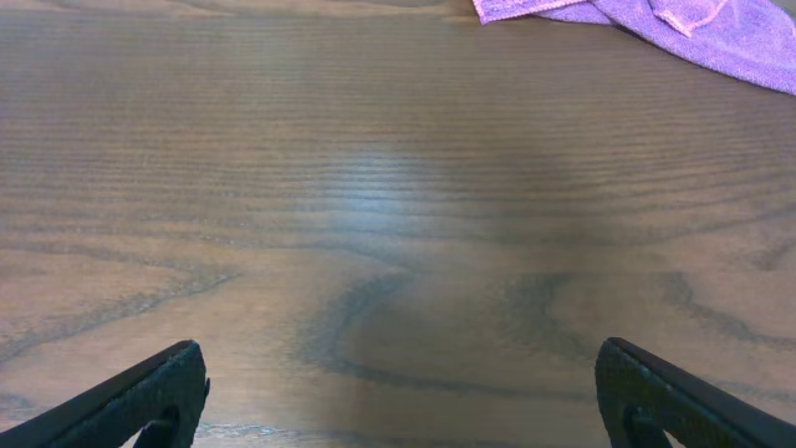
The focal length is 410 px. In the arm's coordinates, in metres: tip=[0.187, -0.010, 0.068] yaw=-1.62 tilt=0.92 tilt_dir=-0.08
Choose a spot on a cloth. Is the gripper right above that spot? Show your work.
Cloth: at (730, 35)
Going straight down, the gripper lands at: (386, 399)
Gap right in the picture ≈ 0.223 m
Gap up in the picture ≈ 0.223 m
Picture right, in the arm's axes = (cos(yaw), sin(yaw)) = (cos(-1.62), sin(-1.62)) = (-0.049, -0.999)
Picture up, in the arm's axes = (-sin(yaw), cos(yaw)) = (0.999, -0.049)
Move = gap right × picture right + gap up × picture up = 0.223 × (-0.049, -0.999) + 0.223 × (0.999, -0.049) = (0.212, -0.234) m
Goal = tip + move = (0.187, -0.010) + (0.212, -0.234) = (0.399, -0.244) m
Length of the move = √(0.212² + (-0.234)²) = 0.316 m
Lined up (within 0.02 m)? 0.316 ≥ 0.02, so no
